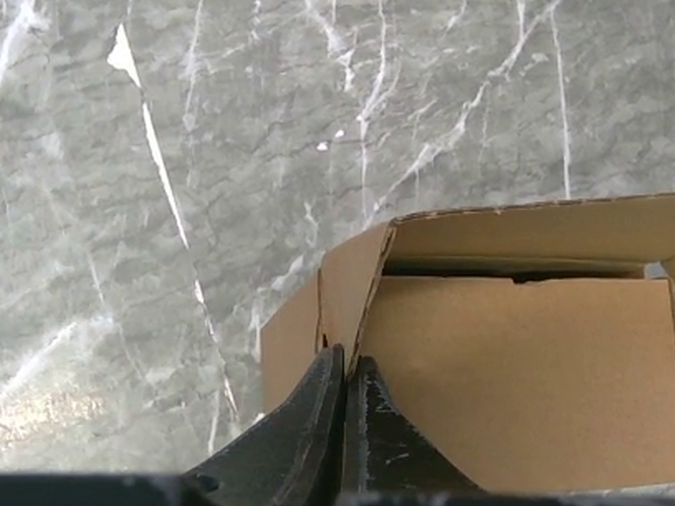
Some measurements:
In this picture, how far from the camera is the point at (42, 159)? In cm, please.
26.0 centimetres.
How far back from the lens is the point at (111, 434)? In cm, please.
23.8 centimetres.
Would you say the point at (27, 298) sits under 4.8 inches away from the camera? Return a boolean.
False
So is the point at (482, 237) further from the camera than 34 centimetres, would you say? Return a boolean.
False
